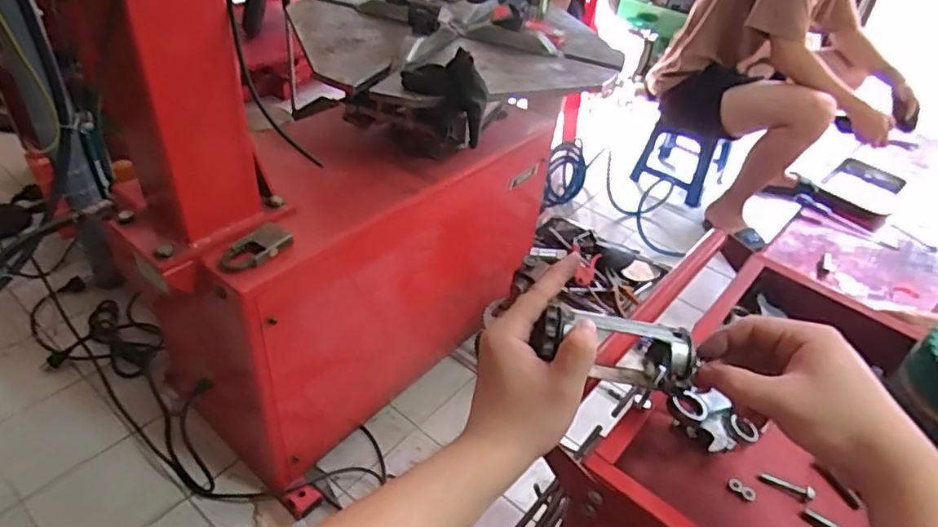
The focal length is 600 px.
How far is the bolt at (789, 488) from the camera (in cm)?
47.6
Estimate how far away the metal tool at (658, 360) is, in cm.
43.8
